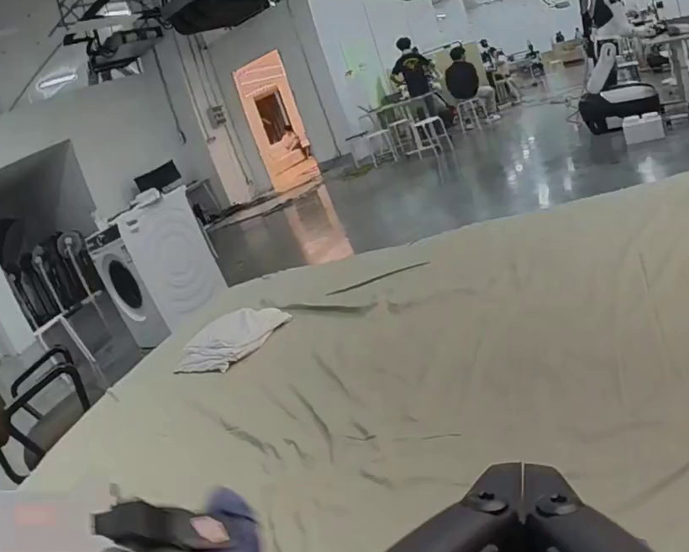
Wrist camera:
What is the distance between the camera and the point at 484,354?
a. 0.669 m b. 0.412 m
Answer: a.
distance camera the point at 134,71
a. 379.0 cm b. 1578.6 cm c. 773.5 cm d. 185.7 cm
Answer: c.
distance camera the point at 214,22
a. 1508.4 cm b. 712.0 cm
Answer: b.
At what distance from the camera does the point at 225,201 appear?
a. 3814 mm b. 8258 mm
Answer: b.
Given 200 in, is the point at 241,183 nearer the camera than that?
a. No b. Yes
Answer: a.
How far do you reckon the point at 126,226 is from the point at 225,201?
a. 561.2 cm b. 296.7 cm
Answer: a.
